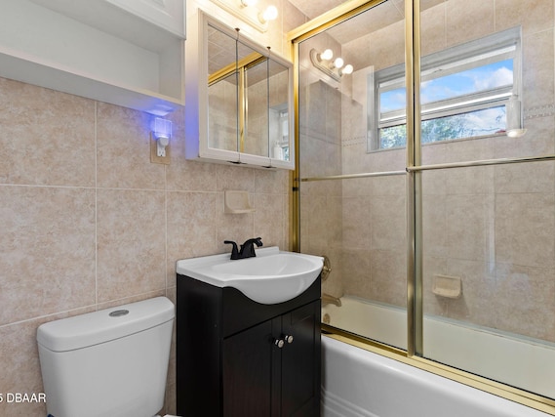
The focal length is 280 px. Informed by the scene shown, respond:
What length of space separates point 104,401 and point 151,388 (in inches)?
5.8

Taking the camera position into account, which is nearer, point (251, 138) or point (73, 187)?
point (73, 187)

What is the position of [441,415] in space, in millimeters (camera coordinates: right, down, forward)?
(648, 817, 1106)

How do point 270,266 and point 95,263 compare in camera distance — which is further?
point 270,266

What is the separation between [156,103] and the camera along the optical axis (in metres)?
1.03

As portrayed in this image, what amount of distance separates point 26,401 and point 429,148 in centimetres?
192

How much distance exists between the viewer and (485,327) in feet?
5.00

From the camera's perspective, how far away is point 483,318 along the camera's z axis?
1.53 m

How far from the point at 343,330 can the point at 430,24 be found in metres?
1.76

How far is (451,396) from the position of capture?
109 centimetres

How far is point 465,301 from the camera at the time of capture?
1.56 m

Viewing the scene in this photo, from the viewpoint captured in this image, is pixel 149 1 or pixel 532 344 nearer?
pixel 149 1

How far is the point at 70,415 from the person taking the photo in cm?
80

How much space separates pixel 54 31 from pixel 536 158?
1952mm

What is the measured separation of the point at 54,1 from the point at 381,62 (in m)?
1.56

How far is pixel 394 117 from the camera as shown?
1.63 meters

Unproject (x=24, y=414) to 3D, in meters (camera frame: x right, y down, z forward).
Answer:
(-0.78, 0.64, 0.87)

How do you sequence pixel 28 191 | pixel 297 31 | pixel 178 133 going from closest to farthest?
pixel 28 191 → pixel 178 133 → pixel 297 31

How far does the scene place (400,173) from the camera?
1.56m

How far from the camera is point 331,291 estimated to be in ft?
6.18

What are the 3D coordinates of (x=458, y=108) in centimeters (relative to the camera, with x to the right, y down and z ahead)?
(100, -55, 154)

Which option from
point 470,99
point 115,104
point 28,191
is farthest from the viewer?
point 470,99

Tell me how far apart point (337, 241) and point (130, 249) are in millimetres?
1294
